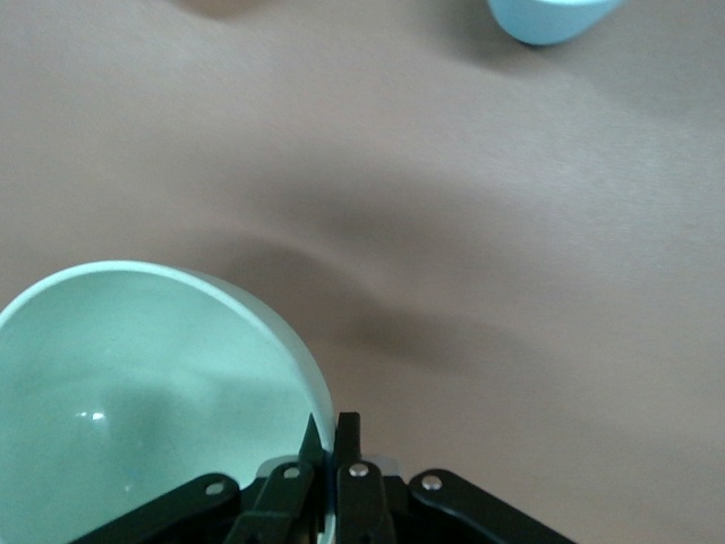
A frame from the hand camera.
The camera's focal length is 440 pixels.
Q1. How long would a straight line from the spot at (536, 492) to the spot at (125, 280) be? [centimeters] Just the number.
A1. 25.1

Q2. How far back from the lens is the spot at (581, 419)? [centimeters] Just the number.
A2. 24.6

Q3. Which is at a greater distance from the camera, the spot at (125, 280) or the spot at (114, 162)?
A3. spot at (114, 162)

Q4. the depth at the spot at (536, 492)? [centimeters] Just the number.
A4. 26.1

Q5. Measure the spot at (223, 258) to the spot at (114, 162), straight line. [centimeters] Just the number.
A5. 9.9

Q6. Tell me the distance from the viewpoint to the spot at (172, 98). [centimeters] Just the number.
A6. 27.1

